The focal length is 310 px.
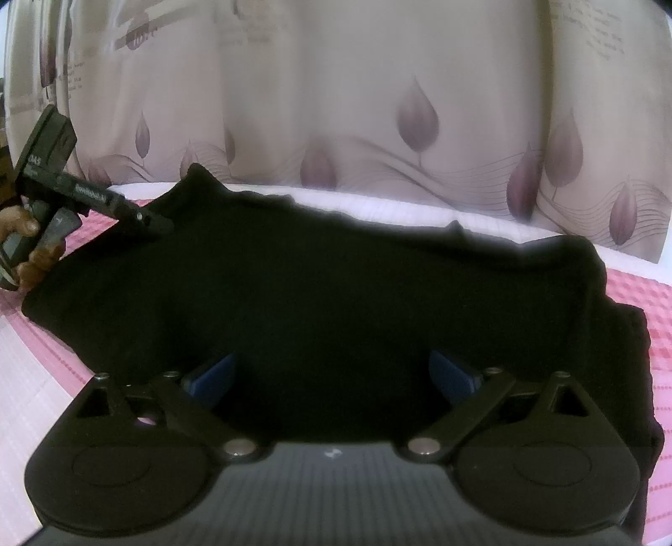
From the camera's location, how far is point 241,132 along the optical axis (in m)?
0.412

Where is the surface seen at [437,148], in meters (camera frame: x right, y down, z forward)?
(0.132, -0.159, 0.342)

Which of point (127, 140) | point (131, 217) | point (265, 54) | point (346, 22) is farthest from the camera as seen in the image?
point (127, 140)

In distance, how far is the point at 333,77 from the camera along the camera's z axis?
1.105 ft

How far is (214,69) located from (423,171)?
34.7 cm

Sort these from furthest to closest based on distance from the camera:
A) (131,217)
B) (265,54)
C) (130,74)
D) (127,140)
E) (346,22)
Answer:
(127,140), (130,74), (265,54), (346,22), (131,217)

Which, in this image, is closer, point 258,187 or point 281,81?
point 281,81

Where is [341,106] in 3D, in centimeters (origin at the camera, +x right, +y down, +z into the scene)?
(1.6, -21.9, 35.6)

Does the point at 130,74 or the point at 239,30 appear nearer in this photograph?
the point at 239,30

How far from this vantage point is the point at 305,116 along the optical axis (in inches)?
14.82

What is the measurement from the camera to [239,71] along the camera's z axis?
1.174ft

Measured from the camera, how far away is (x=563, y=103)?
221 millimetres

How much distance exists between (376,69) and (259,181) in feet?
0.768

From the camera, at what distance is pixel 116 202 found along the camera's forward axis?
0.719 feet

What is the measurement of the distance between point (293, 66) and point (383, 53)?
0.118 meters

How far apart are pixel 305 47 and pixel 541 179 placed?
0.336 metres

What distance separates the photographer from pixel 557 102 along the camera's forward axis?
225 millimetres

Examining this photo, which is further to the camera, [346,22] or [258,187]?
[258,187]

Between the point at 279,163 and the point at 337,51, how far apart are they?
17.9cm

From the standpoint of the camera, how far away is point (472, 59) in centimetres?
26.5

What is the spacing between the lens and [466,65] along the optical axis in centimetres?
27.3

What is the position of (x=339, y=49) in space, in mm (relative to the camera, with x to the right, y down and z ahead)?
(13, -283, 312)

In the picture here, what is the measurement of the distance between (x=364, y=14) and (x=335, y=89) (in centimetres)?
11.0
